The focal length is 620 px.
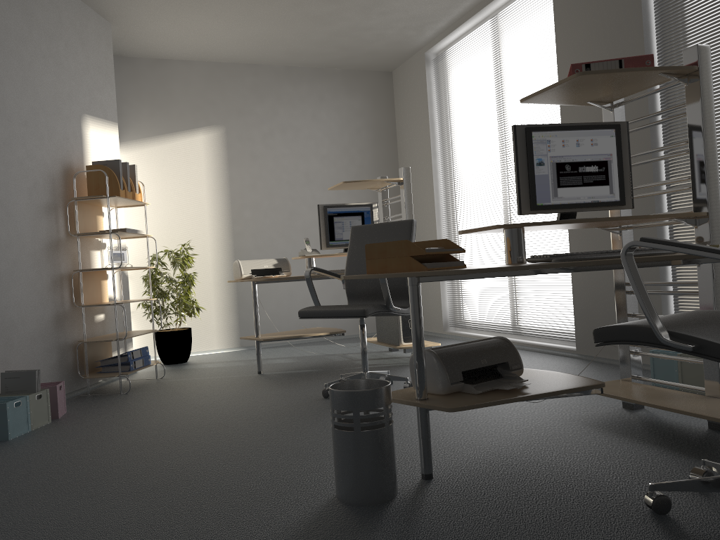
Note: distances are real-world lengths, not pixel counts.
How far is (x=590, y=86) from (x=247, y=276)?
304 centimetres

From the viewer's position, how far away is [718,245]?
7.64 ft

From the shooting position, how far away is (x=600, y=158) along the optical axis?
8.64 feet

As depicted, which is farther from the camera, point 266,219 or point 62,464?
point 266,219

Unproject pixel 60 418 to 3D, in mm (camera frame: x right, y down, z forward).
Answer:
(-1751, 868, 3641)

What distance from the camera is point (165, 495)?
2.21 m

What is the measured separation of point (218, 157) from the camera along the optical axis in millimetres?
6427

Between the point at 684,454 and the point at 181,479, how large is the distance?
187 cm

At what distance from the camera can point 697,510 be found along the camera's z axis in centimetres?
178

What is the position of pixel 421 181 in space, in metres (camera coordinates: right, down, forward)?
(0.66, -0.95, 6.67)

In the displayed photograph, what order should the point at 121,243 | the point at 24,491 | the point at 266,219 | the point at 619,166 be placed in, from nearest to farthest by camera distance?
the point at 24,491 → the point at 619,166 → the point at 121,243 → the point at 266,219

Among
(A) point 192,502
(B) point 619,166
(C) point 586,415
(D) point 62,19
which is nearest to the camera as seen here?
(A) point 192,502

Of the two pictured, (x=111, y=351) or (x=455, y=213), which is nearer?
(x=111, y=351)

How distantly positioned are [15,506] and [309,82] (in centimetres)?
547

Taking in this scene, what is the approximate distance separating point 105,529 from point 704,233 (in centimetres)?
246

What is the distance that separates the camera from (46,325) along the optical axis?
4.14 metres

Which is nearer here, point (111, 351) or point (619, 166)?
point (619, 166)

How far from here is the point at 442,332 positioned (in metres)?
6.44

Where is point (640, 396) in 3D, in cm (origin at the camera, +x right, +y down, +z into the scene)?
(118, 53, 262)

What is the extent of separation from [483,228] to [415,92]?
14.8 ft

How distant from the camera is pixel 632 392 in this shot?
2.71m

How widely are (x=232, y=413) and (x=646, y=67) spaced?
2643mm

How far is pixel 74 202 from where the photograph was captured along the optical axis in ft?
14.3
